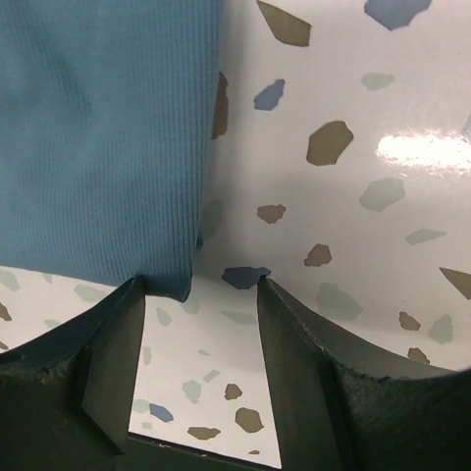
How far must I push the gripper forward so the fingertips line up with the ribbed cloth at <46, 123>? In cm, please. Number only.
4.5
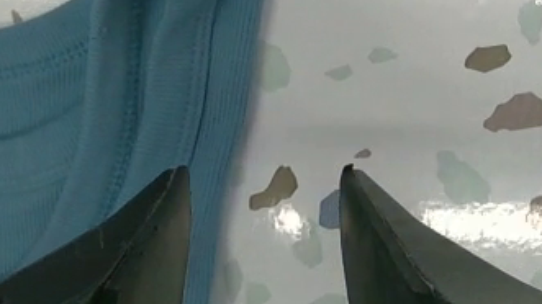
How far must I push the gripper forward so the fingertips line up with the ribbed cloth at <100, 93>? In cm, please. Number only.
5.0
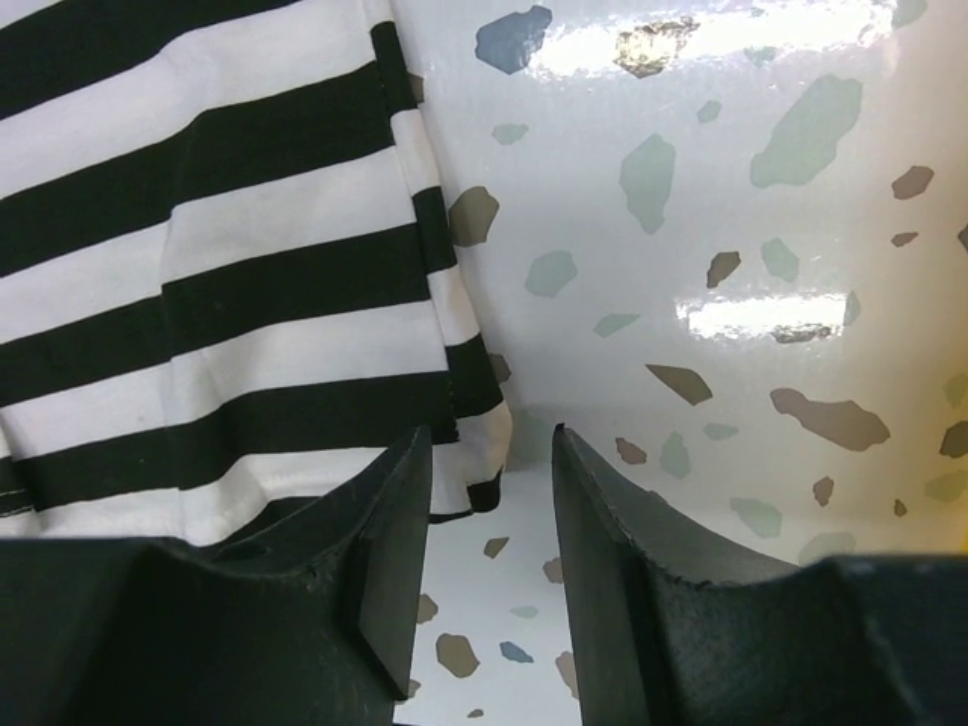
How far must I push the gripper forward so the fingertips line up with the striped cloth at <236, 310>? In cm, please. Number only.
3.9
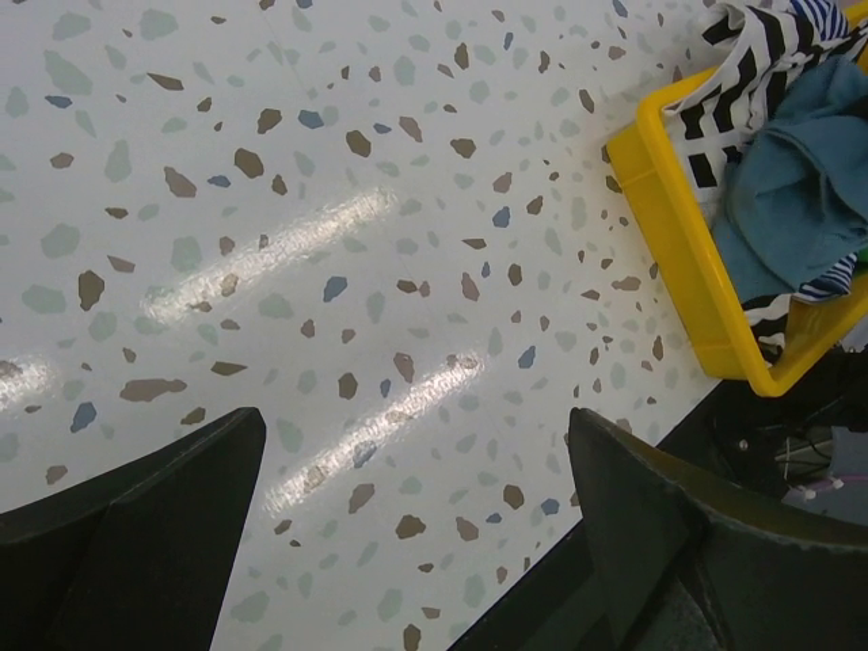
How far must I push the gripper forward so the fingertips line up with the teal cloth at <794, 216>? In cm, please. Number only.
27.8
